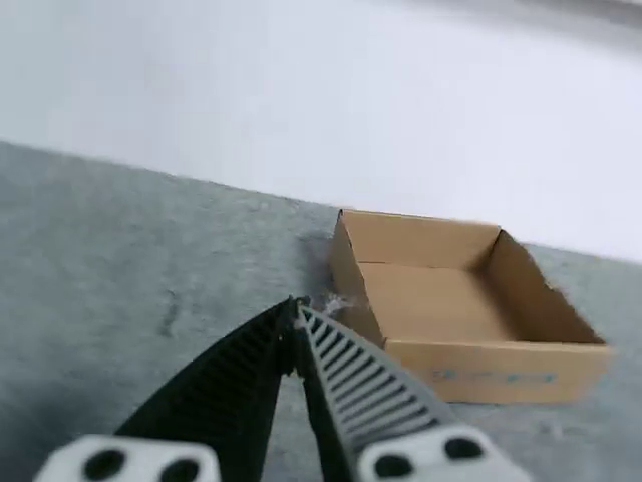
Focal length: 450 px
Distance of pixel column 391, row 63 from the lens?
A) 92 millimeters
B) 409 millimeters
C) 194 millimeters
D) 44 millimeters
B
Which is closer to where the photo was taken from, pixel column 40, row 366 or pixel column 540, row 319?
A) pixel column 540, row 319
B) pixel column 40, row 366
B
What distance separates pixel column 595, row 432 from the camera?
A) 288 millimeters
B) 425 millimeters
A
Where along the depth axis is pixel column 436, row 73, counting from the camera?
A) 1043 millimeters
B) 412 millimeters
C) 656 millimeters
B
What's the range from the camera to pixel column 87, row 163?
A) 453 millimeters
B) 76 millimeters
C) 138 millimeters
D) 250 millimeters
A
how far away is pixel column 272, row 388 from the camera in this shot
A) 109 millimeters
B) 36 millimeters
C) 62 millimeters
A
